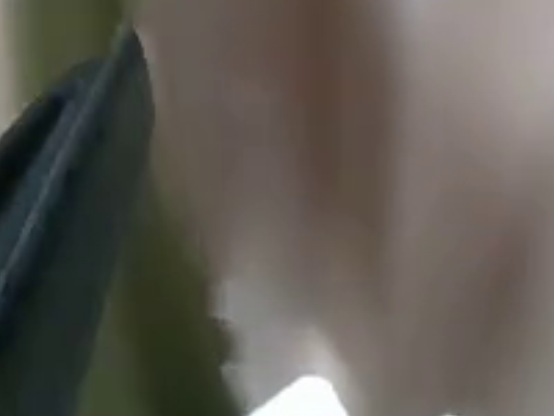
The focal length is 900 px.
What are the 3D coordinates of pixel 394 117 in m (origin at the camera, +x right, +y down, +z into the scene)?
(0.081, -0.060, 0.593)

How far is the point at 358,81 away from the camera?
1.877 ft

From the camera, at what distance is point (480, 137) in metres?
0.59

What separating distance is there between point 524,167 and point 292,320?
1.067 ft

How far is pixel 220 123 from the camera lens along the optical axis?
64.0 centimetres

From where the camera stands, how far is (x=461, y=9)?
49.9 cm

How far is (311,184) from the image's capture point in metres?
0.68

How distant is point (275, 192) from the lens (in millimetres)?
694

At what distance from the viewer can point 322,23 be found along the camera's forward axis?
537 millimetres

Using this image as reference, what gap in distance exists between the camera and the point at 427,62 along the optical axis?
0.54 meters

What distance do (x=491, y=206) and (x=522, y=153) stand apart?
6.7 centimetres

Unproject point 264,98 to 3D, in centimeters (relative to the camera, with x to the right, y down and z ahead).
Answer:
(-0.5, -7.4, 60.7)

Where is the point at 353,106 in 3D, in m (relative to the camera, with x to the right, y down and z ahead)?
(0.053, -0.067, 0.594)

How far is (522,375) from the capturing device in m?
0.86
